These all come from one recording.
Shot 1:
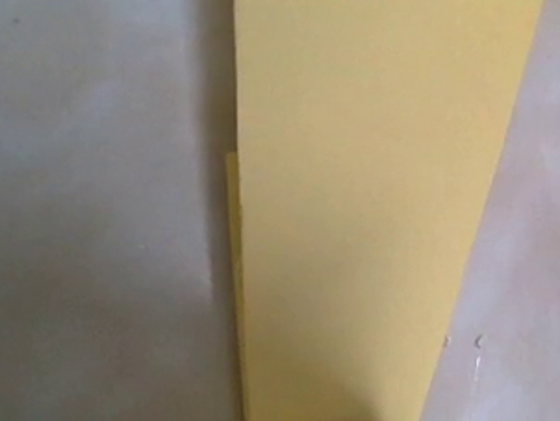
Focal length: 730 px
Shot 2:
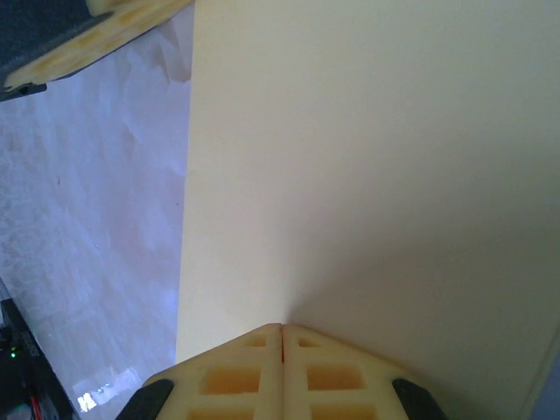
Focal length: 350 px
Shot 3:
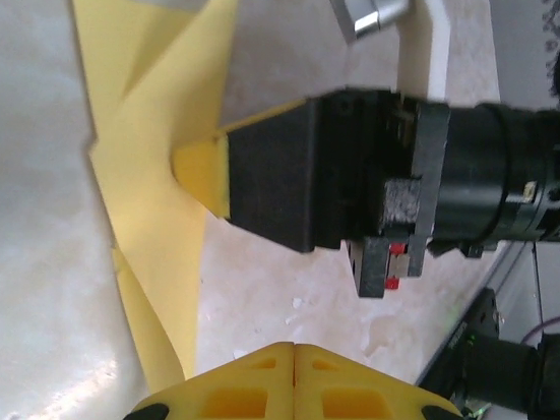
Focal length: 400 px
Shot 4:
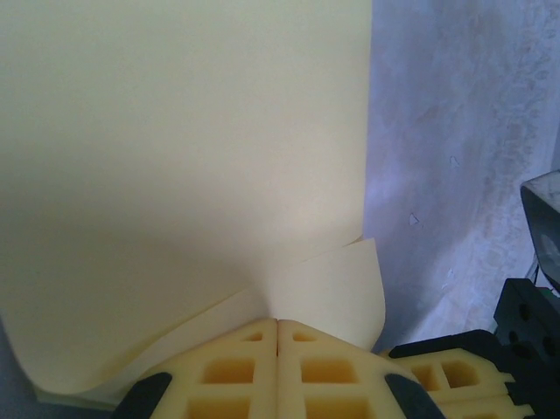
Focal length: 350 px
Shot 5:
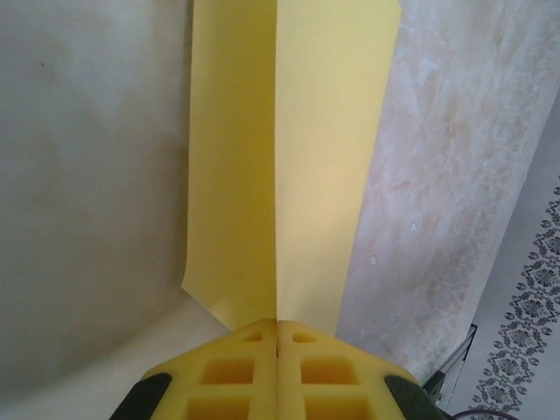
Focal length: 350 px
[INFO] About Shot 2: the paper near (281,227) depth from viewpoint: 0.088 m
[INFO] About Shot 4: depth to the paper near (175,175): 0.067 m
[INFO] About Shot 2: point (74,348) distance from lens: 0.248 m
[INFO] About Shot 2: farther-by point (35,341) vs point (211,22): 0.254 m
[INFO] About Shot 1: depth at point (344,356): 0.089 m
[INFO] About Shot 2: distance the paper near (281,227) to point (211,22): 0.059 m
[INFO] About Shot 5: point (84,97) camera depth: 0.070 m
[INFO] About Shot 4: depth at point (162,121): 0.063 m
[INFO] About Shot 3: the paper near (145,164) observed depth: 0.169 m
